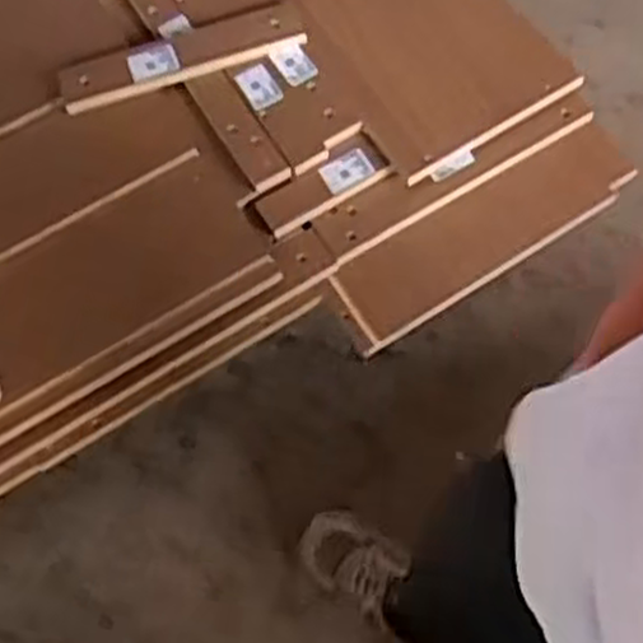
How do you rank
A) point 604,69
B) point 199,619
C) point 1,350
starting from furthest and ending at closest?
1. point 604,69
2. point 199,619
3. point 1,350

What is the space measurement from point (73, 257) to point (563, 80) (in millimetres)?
630

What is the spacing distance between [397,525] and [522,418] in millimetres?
914

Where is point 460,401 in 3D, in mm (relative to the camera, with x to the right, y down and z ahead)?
(221, 123, 1602)

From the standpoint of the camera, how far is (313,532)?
142.8 cm

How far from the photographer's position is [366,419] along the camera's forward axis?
1568 millimetres

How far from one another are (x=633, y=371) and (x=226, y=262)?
0.68 meters

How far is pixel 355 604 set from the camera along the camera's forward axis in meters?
1.41

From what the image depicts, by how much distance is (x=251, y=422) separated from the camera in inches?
59.77

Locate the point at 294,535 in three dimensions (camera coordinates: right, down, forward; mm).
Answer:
(-38, 302, 1478)

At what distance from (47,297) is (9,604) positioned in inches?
22.09

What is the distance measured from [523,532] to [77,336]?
0.66 meters

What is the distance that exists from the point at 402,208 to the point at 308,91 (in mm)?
192

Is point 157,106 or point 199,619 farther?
point 199,619

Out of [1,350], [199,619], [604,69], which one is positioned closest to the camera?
[1,350]

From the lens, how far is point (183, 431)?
149.0 cm

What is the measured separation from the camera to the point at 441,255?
1.20m

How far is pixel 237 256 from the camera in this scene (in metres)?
1.17

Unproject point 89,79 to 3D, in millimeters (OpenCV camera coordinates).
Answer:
(-290, -303, 1206)

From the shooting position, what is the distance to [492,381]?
5.301 ft

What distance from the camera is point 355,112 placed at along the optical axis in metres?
1.20

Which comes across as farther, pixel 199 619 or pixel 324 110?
pixel 199 619

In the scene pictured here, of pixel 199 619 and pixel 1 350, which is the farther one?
pixel 199 619
